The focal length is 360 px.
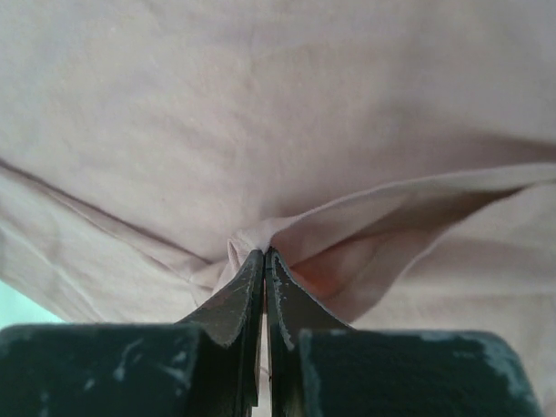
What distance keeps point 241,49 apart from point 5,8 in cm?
15.9

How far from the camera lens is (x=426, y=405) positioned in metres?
0.030

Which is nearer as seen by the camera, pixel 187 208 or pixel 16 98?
pixel 187 208

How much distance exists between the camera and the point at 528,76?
124 mm

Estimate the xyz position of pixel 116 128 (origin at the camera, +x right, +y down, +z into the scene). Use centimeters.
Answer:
(-9.4, -4.6, 20.6)

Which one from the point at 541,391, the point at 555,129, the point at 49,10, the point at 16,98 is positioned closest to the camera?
the point at 555,129

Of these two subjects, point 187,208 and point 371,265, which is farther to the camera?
point 187,208

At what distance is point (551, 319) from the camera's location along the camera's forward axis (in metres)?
0.147

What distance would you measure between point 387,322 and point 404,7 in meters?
0.139

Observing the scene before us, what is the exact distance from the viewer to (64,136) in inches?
8.86

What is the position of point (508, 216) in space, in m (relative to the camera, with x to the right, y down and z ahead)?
(0.089, 0.003, 0.138)

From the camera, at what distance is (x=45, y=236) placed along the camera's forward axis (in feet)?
0.874

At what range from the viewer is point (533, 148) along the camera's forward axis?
12.9 cm

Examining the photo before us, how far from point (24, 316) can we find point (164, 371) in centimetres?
38.3

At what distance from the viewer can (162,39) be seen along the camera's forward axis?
176mm

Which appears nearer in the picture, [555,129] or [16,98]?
[555,129]

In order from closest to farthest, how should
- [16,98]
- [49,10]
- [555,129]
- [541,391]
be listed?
[555,129] → [541,391] → [49,10] → [16,98]

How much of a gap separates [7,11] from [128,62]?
9.3 cm

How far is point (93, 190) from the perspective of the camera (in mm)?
232

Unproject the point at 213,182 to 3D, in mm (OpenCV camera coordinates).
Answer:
(-35, -14, 193)

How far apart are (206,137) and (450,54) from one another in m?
0.116

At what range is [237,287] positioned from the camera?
3.98 inches

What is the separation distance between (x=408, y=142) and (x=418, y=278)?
6.1 cm
